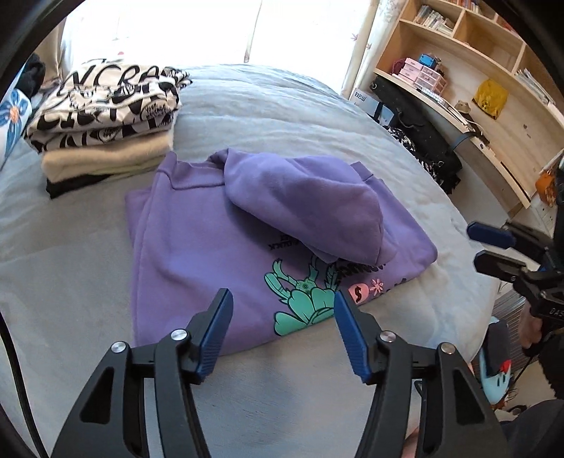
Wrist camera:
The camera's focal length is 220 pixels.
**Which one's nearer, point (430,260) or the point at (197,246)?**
the point at (197,246)

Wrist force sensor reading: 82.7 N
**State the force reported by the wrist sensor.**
The wrist sensor reports a force of 82.7 N.

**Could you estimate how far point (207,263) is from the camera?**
23.1 centimeters

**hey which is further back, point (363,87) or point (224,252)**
point (363,87)

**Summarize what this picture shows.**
Black robotic grippers reach over a bed where a purple garment with a printed design is partly folded, beside a stack of folded fabric.

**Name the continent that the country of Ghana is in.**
Ghana is in Africa.

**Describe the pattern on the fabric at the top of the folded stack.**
It has a bold black and off-white pattern of irregular shapes.

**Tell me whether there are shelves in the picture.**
Yes, there are wooden shelves on the right side.

